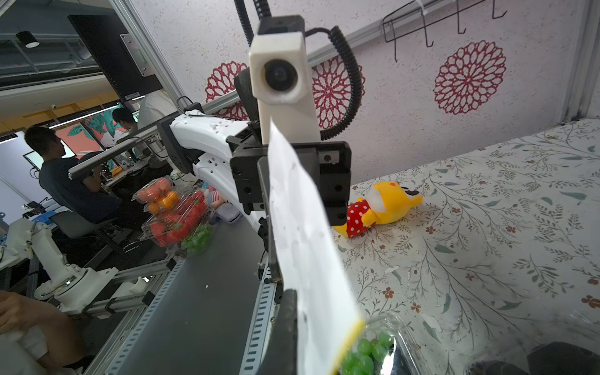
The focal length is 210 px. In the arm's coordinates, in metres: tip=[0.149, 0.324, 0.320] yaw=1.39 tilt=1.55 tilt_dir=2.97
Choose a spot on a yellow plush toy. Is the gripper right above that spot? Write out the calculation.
Yellow plush toy: at (388, 202)
Where the gripper would land: below the picture
Gap right in the picture ≈ 0.127 m
Gap up in the picture ≈ 0.328 m
Picture right, in the arm's axes = (cos(yaw), sin(yaw)) = (cos(1.39), sin(1.39)) = (0.180, 0.984)
Picture up, in the arm's axes = (-sin(yaw), cos(yaw)) = (-0.984, 0.180)
Move = gap right * picture right + gap up * picture up = 0.127 * (0.180, 0.984) + 0.328 * (-0.984, 0.180) = (-0.300, 0.184) m
Target = tip + move = (0.149, 0.324) + (-0.300, 0.184) = (-0.151, 0.508) m
Distance to move = sqrt((-0.300)^2 + 0.184^2) = 0.352 m
Lined up (within 0.02 m)? 0.352 >= 0.02, so no
